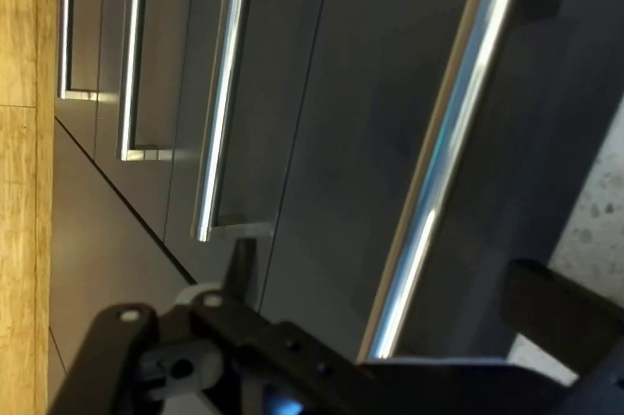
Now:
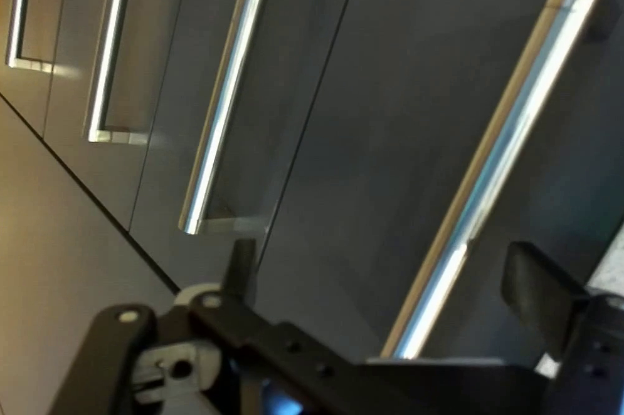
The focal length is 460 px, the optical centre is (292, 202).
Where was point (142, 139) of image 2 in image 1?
[168, 155]
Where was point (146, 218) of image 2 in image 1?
[176, 228]
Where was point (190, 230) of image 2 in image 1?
[201, 237]
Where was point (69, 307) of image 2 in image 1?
hidden
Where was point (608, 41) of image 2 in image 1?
[555, 17]
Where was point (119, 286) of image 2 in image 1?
[159, 293]
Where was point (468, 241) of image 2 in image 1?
[429, 231]
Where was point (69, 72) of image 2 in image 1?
[109, 99]
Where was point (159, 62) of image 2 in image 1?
[177, 81]
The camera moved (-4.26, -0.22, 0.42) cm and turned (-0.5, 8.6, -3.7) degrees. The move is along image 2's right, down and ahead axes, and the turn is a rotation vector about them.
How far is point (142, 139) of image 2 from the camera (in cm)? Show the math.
In image 1: (168, 155)
Lens distortion: small
Corrected for the turn = (168, 155) rotated by (0.5, -8.6, 3.7) degrees = (94, 138)
Shift in x = 94 - 142 = -48 px
Pixels from centre = 94 - 292 = -198 px
Depth = (focal length · move right - pixels from centre · move ahead) / shift = (460 · (-4.26) - (-198) · 0.42) / (-48) = (-1959.6 - (-83.16)) / (-48) = -1876.44 / (-48) = 39.1 cm
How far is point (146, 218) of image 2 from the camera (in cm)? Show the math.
In image 1: (176, 228)
Lens distortion: small
Corrected for the turn = (176, 228) rotated by (0.5, -8.6, 3.7) degrees = (98, 215)
Shift in x = 98 - 146 = -48 px
Pixels from centre = 98 - 292 = -194 px
Depth = (focal length · move right - pixels from centre · move ahead) / shift = (460 · (-4.26) - (-194) · 0.42) / (-48) = (-1959.6 - (-81.48)) / (-48) = -1878.12 / (-48) = 39.1 cm
